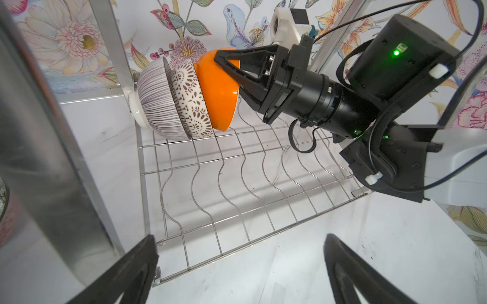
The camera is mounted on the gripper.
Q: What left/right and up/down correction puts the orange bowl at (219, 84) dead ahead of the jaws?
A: left 0.026 m, up 0.056 m
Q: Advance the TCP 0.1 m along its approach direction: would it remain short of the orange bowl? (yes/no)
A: yes
